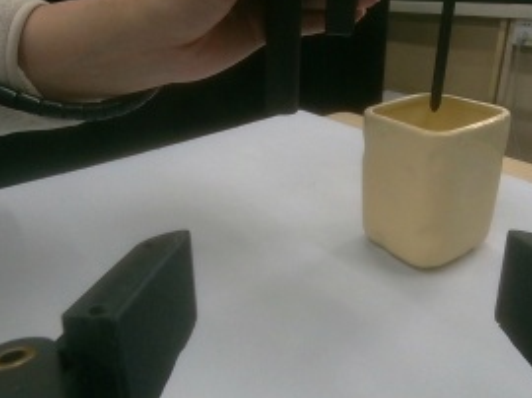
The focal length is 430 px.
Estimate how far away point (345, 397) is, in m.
0.234
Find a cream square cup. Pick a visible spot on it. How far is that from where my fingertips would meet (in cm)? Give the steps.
Where the fingertips would meet: at (340, 251), depth ≈ 11.2 cm
Cream square cup: at (434, 154), depth ≈ 27.3 cm
Ahead = object depth - fingertip depth = 27.3 - 11.2 = 16.1 cm
Right of the fingertips ≈ 7.3 cm
Down from the fingertips ≈ -5.2 cm
Distance = √(ahead² + right² + down²) = √(16.1² + 7.3² + (-5.2)²) = 18.4 cm
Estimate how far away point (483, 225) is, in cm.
32.8
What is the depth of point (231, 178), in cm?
49.0
